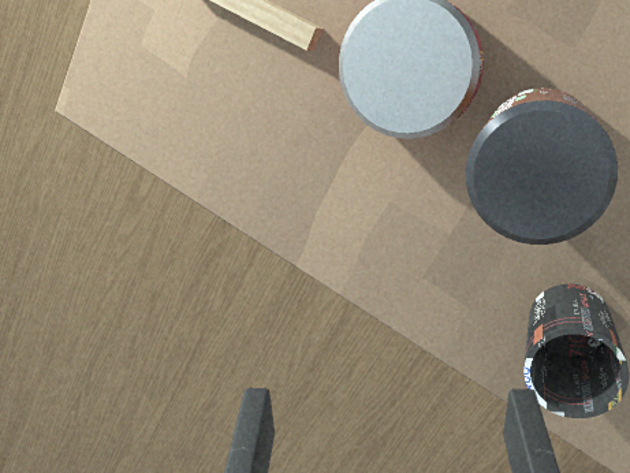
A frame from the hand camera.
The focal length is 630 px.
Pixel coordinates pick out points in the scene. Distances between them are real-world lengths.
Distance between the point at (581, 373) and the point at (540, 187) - 166 millimetres
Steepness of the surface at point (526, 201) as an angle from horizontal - 0°
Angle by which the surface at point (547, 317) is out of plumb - 1°
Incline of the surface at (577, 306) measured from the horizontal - 89°
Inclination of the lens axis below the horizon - 65°
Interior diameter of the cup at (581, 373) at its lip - 48 millimetres
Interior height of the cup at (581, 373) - 70 millimetres
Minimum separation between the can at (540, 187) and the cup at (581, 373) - 61 millimetres
